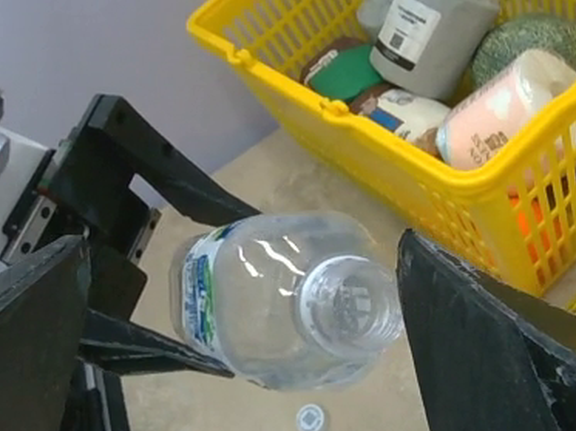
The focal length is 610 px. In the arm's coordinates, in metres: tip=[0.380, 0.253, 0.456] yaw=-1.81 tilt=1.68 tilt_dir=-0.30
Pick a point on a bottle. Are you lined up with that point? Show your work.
Bottle: pixel (284, 298)
Where the gripper would land if it went straight down: (340, 360)
Gap right in the picture ~ -0.015 m
Gap up in the picture ~ 0.023 m
Picture right, in the arm's axes = (cos(yaw), sin(yaw)) = (cos(-1.81), sin(-1.81)) = (-0.237, -0.972)
Picture up, in the arm's axes = (-sin(yaw), cos(yaw)) = (0.972, -0.237)
Move = gap right * picture right + gap up * picture up = -0.015 * (-0.237, -0.972) + 0.023 * (0.972, -0.237) = (0.026, 0.009) m
Goal = tip + move = (0.380, 0.253) + (0.026, 0.009) = (0.406, 0.262) m
Length of the move = sqrt(0.026**2 + 0.009**2) = 0.028 m
Lined up (within 0.02 m)? 0.028 >= 0.02, so no
